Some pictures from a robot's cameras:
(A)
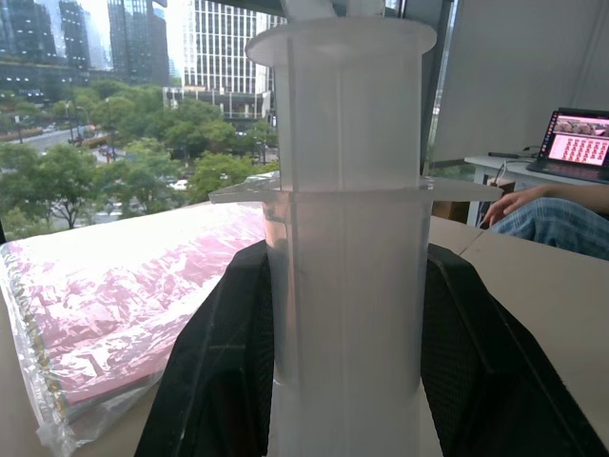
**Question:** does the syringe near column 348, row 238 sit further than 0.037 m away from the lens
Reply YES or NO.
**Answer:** YES

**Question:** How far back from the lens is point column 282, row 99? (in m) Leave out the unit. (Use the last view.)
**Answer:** 0.076

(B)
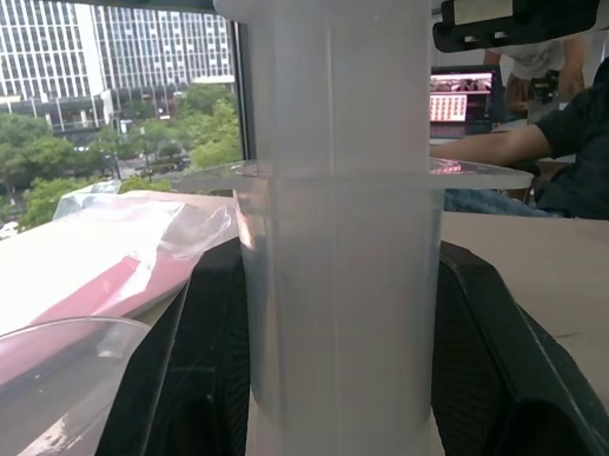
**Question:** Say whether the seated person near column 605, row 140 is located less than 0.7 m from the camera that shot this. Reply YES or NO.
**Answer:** NO

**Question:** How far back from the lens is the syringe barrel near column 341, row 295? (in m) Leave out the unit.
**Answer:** 0.074

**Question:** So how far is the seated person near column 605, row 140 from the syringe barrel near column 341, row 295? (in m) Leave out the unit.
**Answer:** 1.024

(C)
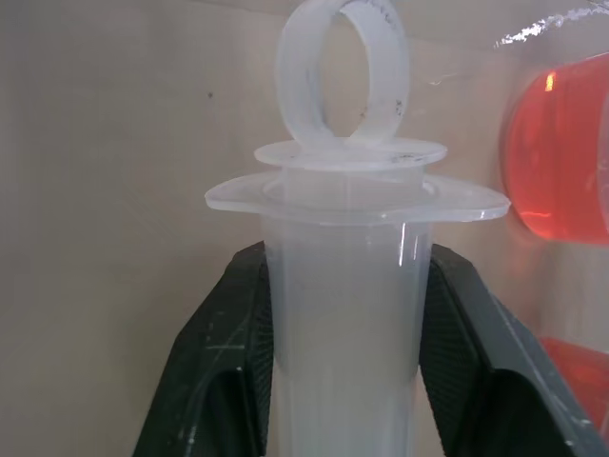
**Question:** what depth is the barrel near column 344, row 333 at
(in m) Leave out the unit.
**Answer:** 0.078

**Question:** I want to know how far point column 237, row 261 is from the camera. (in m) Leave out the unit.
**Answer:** 0.079

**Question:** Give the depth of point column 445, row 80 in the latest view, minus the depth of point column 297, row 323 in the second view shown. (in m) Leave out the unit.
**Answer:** 0.079

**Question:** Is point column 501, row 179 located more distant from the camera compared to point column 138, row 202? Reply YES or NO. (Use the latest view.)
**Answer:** YES

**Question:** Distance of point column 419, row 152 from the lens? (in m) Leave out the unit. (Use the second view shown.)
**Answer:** 0.074

